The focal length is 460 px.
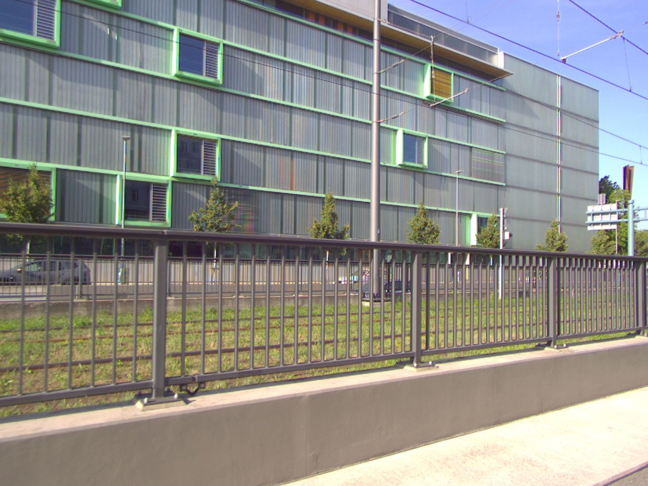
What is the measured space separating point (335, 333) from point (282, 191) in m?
31.6

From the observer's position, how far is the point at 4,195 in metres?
27.0

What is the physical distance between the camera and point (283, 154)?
3939 centimetres

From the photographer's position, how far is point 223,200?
3587 centimetres

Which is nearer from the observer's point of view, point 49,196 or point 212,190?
point 49,196

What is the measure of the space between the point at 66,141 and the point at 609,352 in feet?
106

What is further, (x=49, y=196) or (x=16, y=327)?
(x=49, y=196)

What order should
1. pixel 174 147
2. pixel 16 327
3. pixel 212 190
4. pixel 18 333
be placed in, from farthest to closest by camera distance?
pixel 174 147, pixel 212 190, pixel 16 327, pixel 18 333

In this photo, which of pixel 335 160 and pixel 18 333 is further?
pixel 335 160

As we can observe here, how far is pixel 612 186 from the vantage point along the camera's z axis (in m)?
71.9

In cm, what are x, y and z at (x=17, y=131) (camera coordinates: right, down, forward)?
(-1934, -677, 2797)

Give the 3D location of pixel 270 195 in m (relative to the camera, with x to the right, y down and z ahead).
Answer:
(-4.53, -3.81, 38.53)

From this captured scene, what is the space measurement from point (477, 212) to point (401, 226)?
11.1 meters

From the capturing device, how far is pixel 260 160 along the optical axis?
38019mm

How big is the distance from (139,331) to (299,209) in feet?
107

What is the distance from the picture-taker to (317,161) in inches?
1633

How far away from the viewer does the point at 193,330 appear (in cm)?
802

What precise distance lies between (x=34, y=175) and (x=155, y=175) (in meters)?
9.19

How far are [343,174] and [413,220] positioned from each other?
300 inches

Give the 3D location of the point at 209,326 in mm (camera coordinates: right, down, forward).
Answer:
(-2133, 1499, 8450)

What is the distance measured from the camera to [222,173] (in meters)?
35.9

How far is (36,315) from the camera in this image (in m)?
9.54

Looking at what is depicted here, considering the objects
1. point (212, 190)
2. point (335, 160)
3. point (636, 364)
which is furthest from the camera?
point (335, 160)
